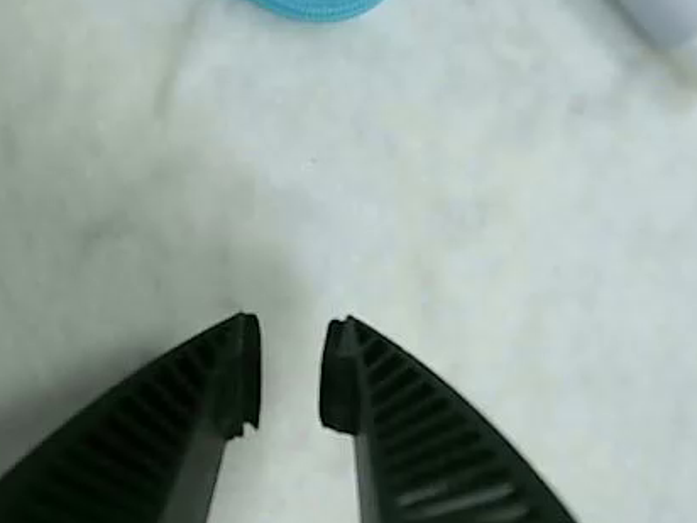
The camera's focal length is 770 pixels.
What depth does the camera see point 274,346 at?
Answer:
16.3 cm
Can you tell how much farther the camera is from point 481,53 than from point 73,369?
Answer:
2.8 cm
Do you think point 317,503 or point 630,381 is closer to the camera?
Answer:
point 317,503
Could you estimate how far point 242,520 is from the camera?
Answer:
16.2 cm
Point 92,137 is how far from the camera?
Answer:
14.9 cm
Quick check: how far is point 317,503 from point 92,137?
Answer:
9.0 cm
